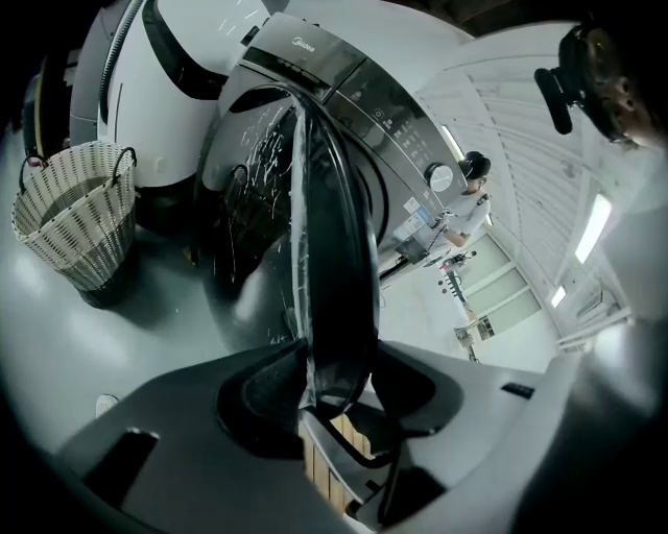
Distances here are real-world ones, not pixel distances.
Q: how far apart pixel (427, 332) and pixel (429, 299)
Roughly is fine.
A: 0.7 m.
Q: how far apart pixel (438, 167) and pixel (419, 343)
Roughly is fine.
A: 2.6 m.
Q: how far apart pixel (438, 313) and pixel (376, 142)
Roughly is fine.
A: 3.4 m.
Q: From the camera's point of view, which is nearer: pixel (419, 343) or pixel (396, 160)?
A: Pixel (396, 160).
